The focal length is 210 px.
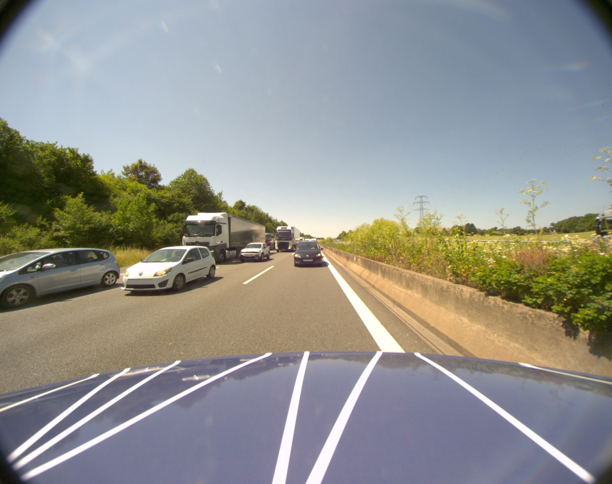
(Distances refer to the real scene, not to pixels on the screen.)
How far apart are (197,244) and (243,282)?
8.11 meters

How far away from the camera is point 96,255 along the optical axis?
7753mm

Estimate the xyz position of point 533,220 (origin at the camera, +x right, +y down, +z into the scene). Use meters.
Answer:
(2.31, -0.24, 2.19)

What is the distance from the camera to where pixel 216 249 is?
15780 mm

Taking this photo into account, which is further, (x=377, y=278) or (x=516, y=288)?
(x=377, y=278)

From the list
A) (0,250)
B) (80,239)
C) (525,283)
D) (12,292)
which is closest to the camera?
(525,283)

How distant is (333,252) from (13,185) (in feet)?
89.6

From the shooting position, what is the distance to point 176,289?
7045 mm

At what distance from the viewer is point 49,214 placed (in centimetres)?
1844

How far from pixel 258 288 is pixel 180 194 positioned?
107 feet

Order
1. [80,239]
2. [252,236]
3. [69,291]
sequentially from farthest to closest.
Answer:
[252,236]
[80,239]
[69,291]

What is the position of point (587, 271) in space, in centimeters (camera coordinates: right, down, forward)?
(269, 26, 206)

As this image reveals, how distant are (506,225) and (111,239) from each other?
89.2 ft

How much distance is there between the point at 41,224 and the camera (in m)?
16.1

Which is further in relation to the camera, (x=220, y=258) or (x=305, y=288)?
(x=220, y=258)

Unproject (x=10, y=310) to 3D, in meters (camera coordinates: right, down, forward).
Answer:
(-7.49, 1.66, 5.42)

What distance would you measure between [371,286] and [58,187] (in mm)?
29068

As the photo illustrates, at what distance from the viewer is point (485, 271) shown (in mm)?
3251

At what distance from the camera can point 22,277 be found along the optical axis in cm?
571

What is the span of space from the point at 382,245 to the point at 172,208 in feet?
108

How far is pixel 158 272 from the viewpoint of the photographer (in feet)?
22.1

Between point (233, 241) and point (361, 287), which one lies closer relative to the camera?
point (361, 287)

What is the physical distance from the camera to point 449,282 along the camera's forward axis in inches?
141
